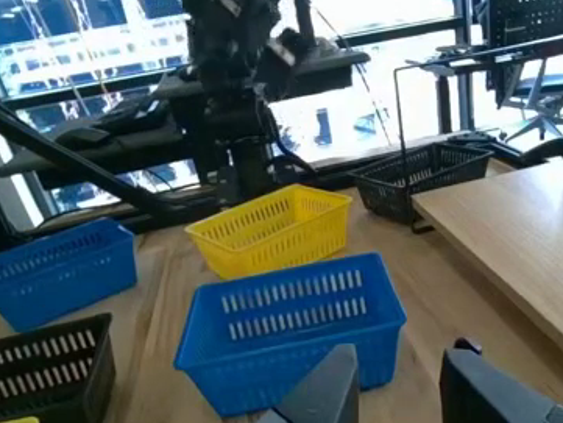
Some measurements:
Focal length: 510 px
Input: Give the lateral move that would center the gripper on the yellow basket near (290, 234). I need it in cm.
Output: Left by 7.6 centimetres.
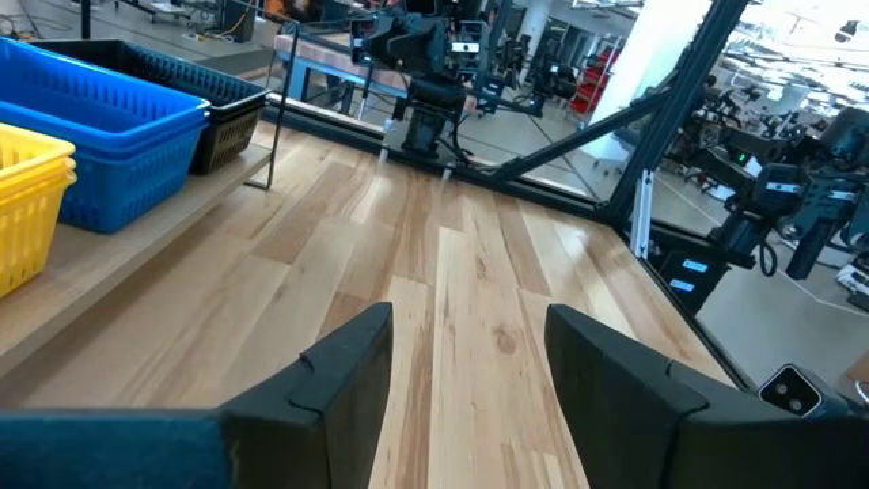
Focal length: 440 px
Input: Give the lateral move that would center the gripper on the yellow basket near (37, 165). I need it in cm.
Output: Left by 18.6 centimetres.
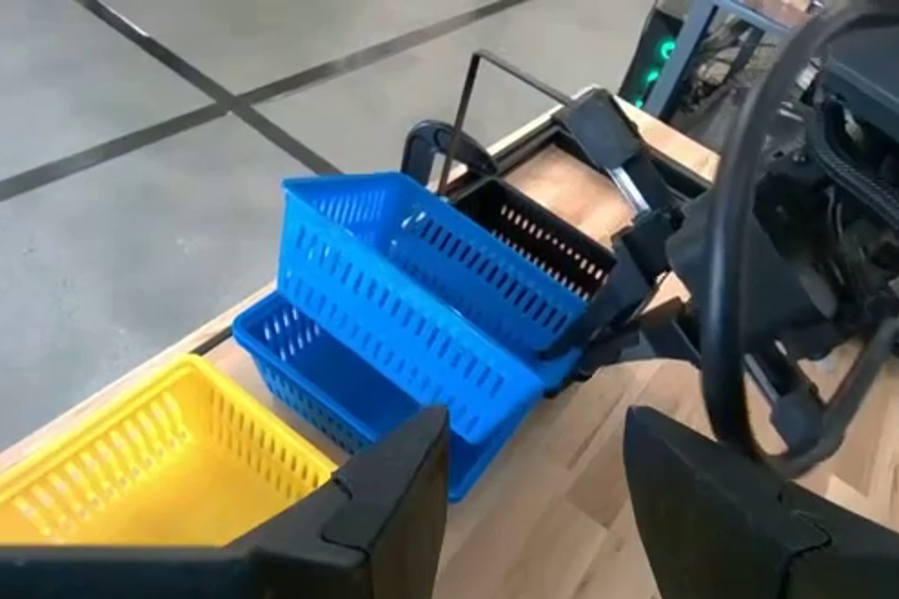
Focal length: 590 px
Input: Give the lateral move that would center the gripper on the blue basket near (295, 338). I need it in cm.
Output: Left by 14.3 centimetres.
